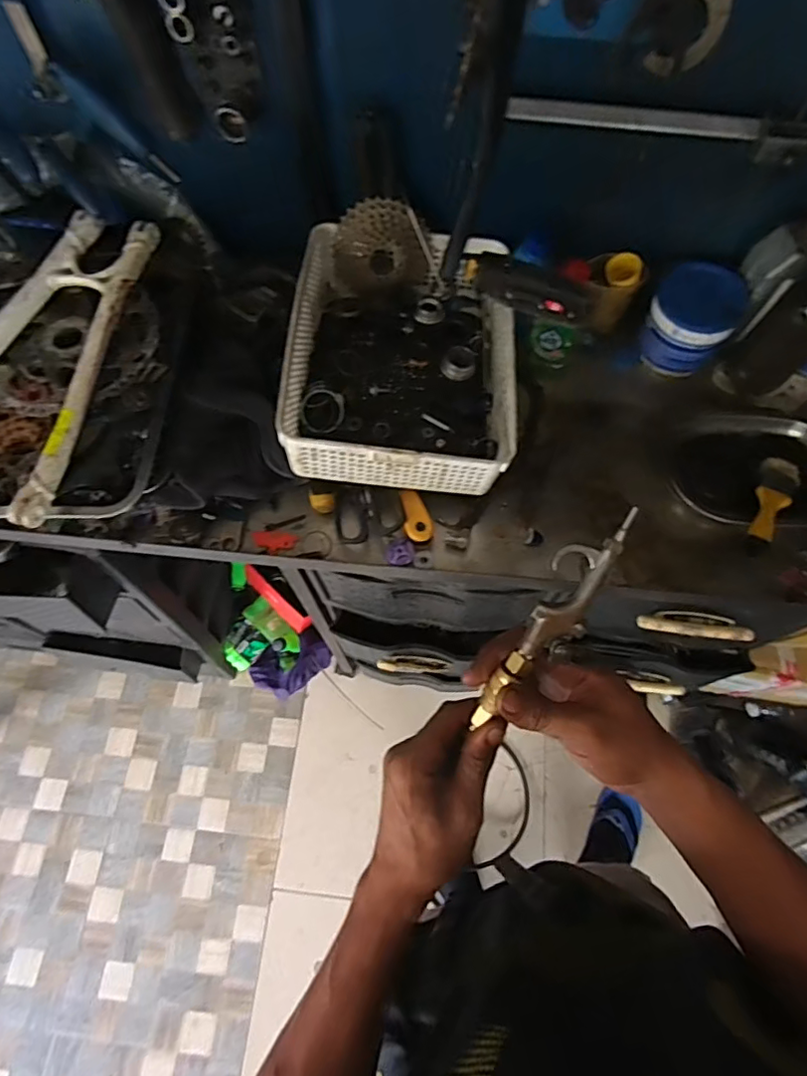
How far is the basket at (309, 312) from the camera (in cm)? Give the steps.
Opposite edges: (336, 223), (336, 483)
Real size parallel to the image plane ≈ 30.8 cm
Size in pixels = 483 - 223 = 260 px
Focal length ≈ 560 px
Depth = focal length * real size / size in pixels = 560 * 30.8 / 260 = 66.3 cm
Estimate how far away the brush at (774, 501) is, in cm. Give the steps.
Opposite edges: (773, 458), (755, 549)
Real size parallel to the image plane ≈ 10.7 cm
Size in pixels = sqrt((773 - 755)^2 + (549 - 458)^2) = 93 px
Depth = focal length * real size / size in pixels = 560 * 10.7 / 93 = 64.4 cm
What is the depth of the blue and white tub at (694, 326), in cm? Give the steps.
Opposite edges: (717, 264), (662, 375)
Real size parallel to the image plane ≈ 15.6 cm
Size in pixels = sqrt((717 - 662)^2 + (375 - 264)^2) = 124 px
Depth = focal length * real size / size in pixels = 560 * 15.6 / 124 = 70.5 cm
